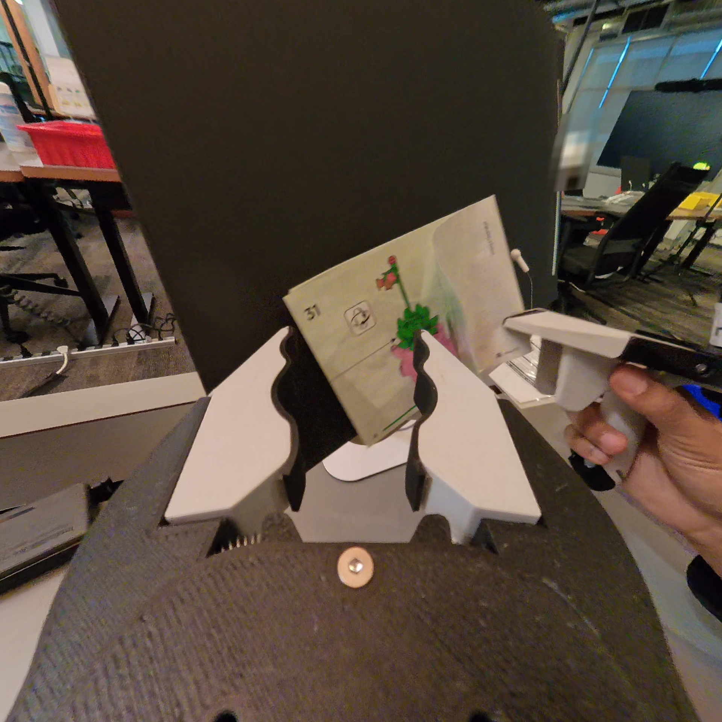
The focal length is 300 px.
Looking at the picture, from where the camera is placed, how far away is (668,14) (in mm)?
4495

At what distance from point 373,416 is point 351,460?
0.606 ft

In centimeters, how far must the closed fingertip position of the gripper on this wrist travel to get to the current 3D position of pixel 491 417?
8.3

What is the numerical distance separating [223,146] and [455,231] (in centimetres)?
13.2

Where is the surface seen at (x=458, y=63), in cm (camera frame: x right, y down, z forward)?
(6.9, -20.9, 21.3)

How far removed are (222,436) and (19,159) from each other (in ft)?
5.619

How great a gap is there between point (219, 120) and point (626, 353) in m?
0.237

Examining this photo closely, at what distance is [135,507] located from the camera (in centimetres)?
6.3

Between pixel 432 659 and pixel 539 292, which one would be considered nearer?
pixel 432 659

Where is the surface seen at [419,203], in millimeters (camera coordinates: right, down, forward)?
(40, -109, 209)

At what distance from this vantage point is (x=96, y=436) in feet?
1.116

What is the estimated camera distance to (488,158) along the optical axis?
0.840 ft

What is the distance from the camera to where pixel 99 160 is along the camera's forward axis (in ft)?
3.454

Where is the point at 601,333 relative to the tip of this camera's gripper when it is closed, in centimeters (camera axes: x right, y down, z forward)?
(14.1, -0.2, 2.5)

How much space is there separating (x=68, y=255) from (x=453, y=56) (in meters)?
1.878

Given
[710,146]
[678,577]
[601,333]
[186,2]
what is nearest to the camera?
[186,2]

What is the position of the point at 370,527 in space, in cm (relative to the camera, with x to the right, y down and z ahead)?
(1.0, 16.2, 29.3)

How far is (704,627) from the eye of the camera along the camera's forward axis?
0.257m

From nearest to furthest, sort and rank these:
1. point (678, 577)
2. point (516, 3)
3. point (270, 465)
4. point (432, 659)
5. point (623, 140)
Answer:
point (432, 659) < point (270, 465) < point (516, 3) < point (678, 577) < point (623, 140)

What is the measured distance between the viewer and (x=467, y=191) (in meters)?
0.244

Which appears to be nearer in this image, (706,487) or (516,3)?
(706,487)

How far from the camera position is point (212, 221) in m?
0.128

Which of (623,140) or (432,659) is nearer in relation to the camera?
(432,659)

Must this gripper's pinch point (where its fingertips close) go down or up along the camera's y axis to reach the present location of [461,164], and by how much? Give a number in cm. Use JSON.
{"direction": "up", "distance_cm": 13.7}

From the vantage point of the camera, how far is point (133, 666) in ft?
0.132

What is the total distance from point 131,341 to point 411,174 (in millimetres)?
1787

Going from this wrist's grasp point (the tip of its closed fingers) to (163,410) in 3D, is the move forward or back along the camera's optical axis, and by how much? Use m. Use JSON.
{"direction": "forward", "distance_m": 0.226}
